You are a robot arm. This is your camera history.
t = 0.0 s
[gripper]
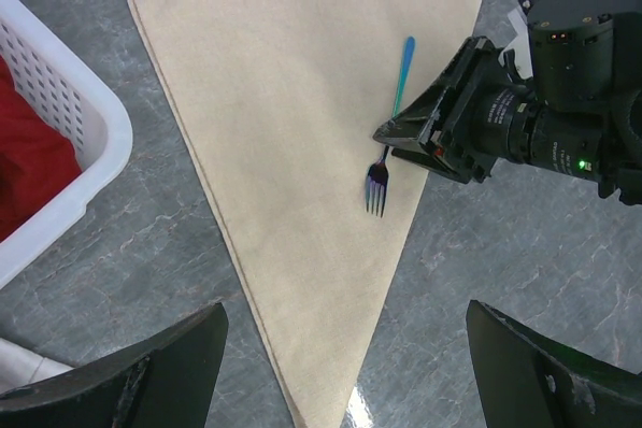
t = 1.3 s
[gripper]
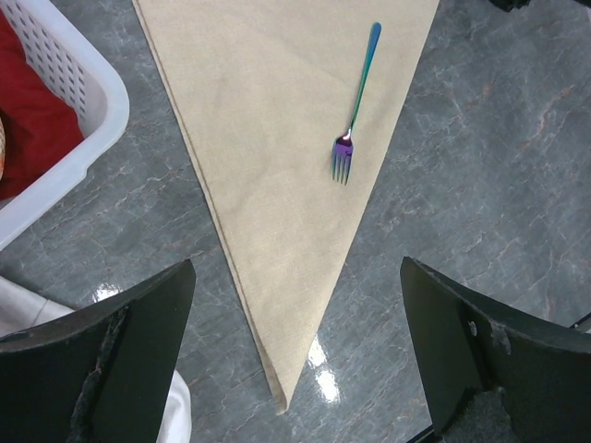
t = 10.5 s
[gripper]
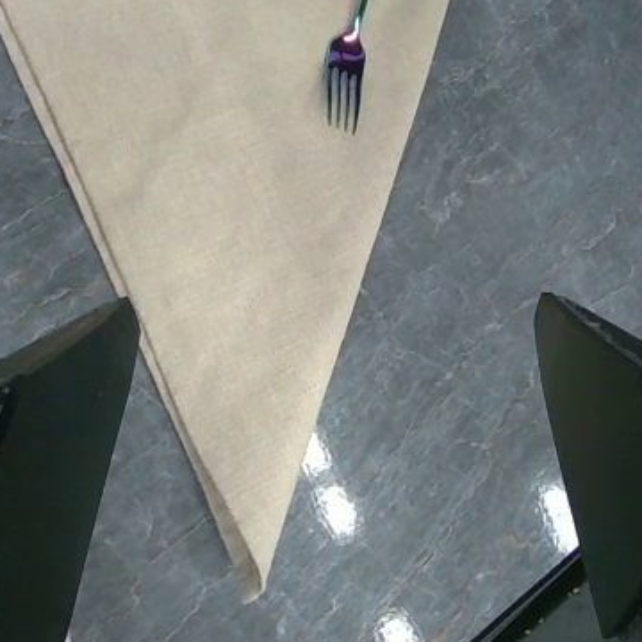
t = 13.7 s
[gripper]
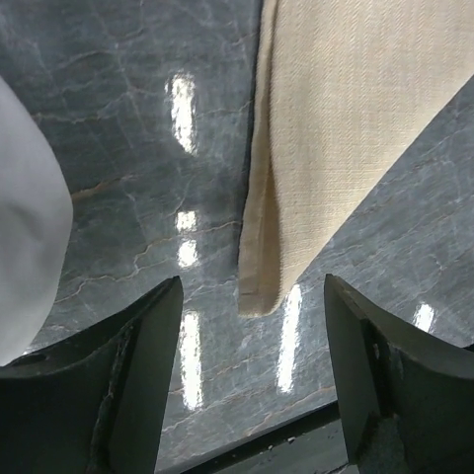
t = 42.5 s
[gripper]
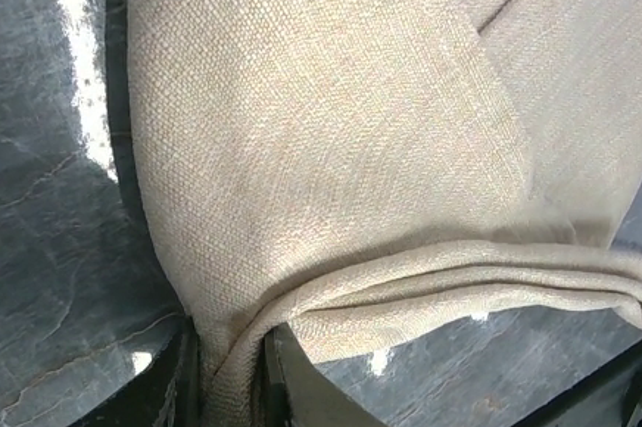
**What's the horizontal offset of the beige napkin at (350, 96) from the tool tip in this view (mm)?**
Right 30 mm

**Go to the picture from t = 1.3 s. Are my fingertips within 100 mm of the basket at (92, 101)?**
No

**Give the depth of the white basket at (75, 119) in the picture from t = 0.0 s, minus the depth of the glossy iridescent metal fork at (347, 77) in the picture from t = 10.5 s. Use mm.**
-111 mm

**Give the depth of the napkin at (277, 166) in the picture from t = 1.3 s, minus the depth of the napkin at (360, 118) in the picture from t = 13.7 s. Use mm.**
209 mm

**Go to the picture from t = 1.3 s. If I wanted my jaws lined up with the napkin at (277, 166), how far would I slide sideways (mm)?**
Left 22 mm

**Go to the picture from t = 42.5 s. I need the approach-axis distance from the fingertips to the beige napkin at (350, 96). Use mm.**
45 mm

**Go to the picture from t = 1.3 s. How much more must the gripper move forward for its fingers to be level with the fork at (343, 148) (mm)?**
245 mm

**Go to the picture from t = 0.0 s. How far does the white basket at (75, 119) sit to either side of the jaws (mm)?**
Left 184 mm

